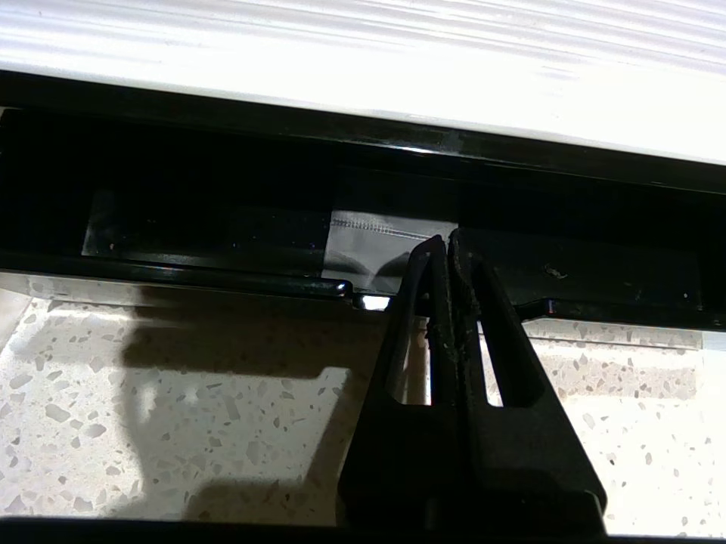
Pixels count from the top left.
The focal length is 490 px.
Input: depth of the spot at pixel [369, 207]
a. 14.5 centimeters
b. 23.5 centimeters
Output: a
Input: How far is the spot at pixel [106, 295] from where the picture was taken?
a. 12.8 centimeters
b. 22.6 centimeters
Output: a
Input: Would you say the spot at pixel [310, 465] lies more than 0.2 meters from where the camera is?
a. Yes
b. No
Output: b
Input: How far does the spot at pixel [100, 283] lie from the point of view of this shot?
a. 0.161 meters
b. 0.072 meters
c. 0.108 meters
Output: c
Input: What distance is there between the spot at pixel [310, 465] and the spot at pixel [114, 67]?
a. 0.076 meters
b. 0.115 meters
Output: b
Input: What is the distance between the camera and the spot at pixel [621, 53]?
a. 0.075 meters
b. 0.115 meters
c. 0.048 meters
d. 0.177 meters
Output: b
